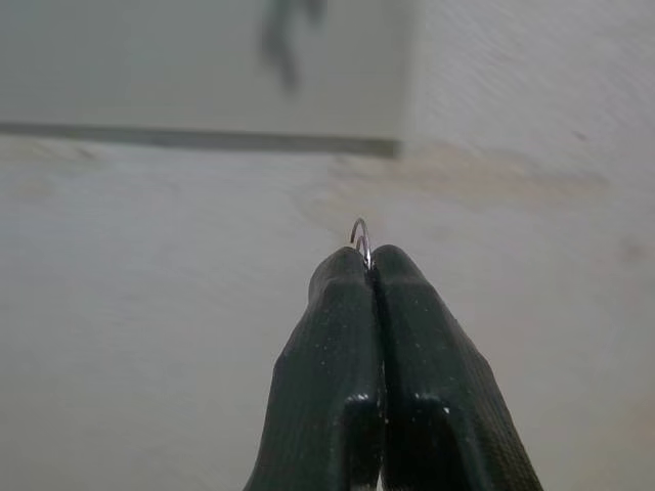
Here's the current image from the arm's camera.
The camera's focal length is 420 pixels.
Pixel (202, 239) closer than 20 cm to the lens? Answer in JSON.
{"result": false}
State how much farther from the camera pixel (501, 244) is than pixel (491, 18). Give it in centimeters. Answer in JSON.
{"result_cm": 5.3}
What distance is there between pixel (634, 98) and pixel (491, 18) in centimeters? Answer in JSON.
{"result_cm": 8.8}
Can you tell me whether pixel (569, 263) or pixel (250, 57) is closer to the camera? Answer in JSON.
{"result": "pixel (250, 57)"}
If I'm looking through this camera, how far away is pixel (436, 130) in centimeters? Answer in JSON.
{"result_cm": 23.3}
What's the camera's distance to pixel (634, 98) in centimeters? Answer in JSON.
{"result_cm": 21.6}
